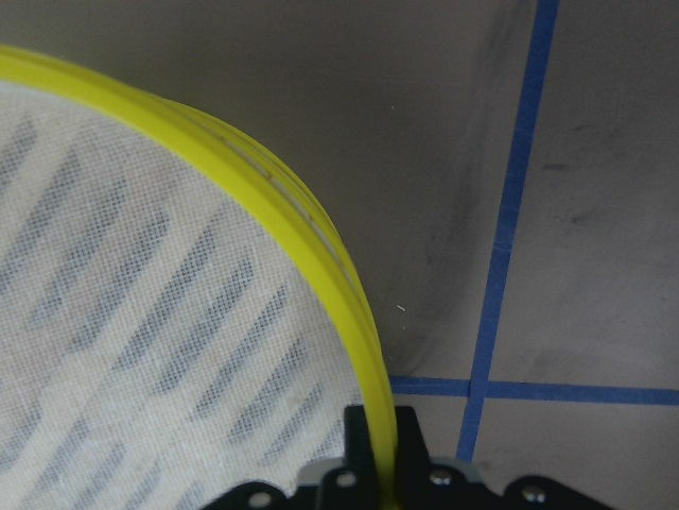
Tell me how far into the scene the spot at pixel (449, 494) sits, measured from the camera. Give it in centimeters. Estimated at 11 centimeters.
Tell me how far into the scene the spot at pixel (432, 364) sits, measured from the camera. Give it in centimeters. Estimated at 26 centimeters.
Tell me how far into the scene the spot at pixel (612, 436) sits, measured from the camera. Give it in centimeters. Estimated at 28 centimeters.
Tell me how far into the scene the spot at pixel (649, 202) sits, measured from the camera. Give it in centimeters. Estimated at 25 centimeters.
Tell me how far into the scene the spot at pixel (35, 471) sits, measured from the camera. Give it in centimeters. Estimated at 16 centimeters.
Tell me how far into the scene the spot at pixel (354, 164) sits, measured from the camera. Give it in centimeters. Estimated at 23 centimeters.
